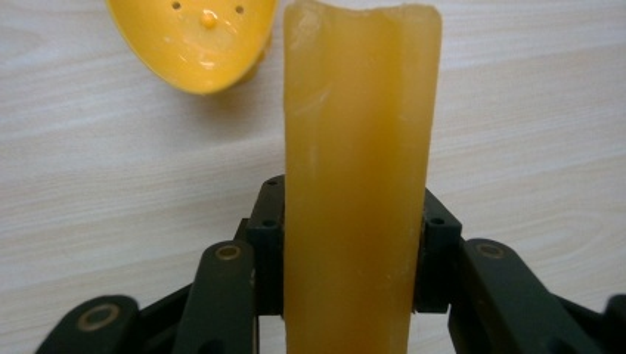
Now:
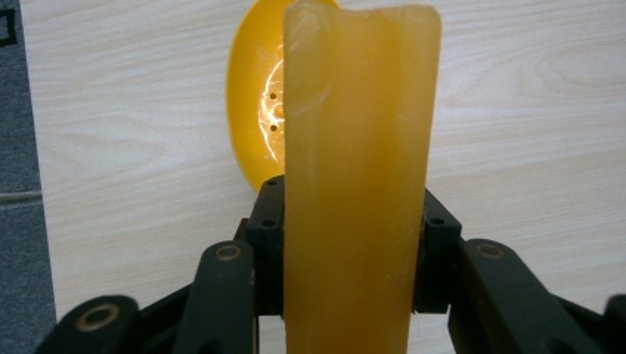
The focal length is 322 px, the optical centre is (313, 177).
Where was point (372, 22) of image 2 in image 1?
moved
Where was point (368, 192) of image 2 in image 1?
moved
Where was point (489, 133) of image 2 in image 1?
hidden
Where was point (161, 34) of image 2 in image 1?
out of view
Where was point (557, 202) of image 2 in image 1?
[501, 107]
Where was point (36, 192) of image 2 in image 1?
out of view
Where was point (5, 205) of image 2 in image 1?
out of view
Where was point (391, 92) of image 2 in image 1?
moved
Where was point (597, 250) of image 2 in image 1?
[538, 156]
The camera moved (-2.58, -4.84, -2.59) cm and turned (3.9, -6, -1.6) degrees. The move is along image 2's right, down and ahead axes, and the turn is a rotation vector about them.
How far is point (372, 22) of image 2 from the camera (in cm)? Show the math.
Match in image 1: it moved, so can't triangulate
Estimated depth ≈ 6.0 cm
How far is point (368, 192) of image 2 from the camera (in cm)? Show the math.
Match in image 1: it moved, so can't triangulate
Estimated depth ≈ 6.8 cm
